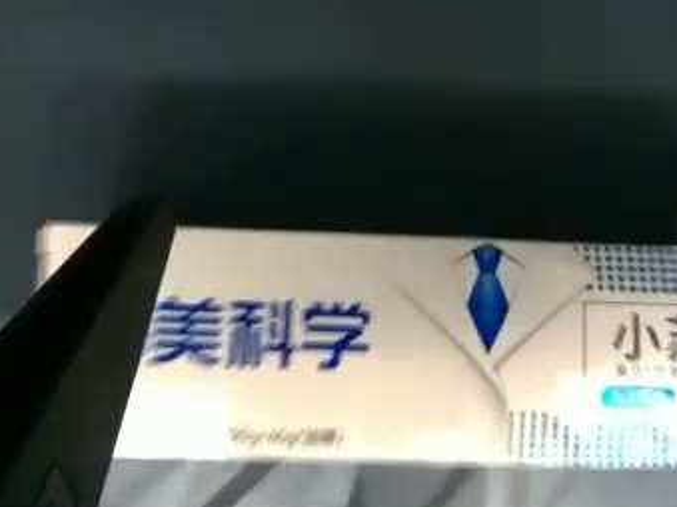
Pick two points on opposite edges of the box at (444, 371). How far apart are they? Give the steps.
Real size ≈ 5.4 cm
Endpoints: (442, 463), (447, 237)
Size in the image = √((447 − 442)² + (463 − 237)²) = 226 px
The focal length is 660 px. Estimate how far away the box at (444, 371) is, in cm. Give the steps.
Depth = focal length × real size ÷ size in the image = 660 × 5.4 ÷ 226 = 15.8 cm
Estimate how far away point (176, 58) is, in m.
0.218
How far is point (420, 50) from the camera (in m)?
0.221
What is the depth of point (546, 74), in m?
0.221
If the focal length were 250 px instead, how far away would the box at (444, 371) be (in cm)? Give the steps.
Depth = focal length × real size ÷ size in the image = 250 × 5.4 ÷ 226 = 6.0 cm
